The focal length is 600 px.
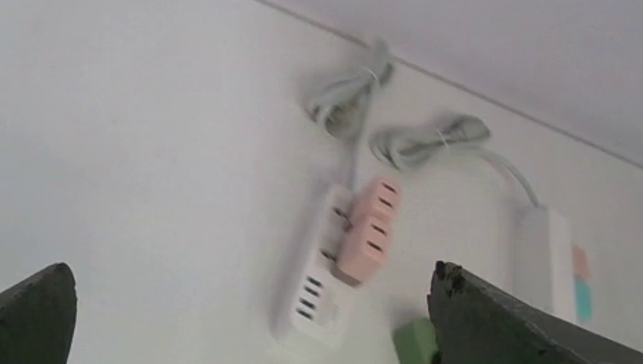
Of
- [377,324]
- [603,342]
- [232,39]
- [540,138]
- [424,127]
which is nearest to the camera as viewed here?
[603,342]

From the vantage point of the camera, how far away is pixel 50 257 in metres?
0.41

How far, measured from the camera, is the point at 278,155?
58.0cm

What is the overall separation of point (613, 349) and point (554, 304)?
52.1cm

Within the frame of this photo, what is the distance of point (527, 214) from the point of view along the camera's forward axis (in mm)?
729

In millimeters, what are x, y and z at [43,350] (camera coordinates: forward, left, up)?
(119, 59, -36)

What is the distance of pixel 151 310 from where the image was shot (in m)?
0.42

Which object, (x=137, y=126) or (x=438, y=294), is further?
(x=137, y=126)

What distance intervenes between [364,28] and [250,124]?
0.26 metres

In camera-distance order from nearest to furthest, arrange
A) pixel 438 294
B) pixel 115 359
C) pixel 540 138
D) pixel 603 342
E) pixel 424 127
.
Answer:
pixel 603 342, pixel 438 294, pixel 115 359, pixel 424 127, pixel 540 138

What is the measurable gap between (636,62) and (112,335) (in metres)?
0.73

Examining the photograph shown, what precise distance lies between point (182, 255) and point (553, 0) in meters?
0.54

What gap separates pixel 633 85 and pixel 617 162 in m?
0.12

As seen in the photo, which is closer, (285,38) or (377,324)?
(377,324)

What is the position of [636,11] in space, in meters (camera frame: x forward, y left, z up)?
(0.758, -0.370, 0.201)

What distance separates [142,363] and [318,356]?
142 millimetres

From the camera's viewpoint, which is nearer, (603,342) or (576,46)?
(603,342)

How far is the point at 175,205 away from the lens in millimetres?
488

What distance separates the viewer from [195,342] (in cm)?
42.8

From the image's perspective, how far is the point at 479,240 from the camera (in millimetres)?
656

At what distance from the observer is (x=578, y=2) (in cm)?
74.4

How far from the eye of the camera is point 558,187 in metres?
0.80

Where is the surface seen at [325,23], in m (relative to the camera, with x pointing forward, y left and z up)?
(0.749, -0.003, 0.195)
